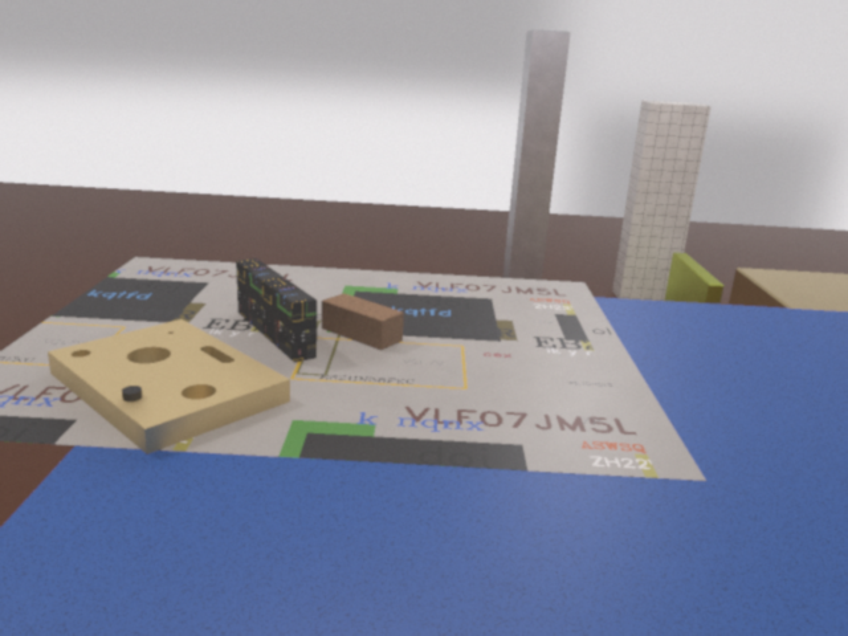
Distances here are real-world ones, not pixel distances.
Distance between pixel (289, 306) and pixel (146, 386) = 14 centimeters
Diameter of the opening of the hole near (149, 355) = 3 centimeters
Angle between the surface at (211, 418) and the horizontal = 90 deg
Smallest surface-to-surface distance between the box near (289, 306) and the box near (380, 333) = 3 centimeters
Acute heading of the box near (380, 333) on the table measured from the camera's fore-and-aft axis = 54 deg
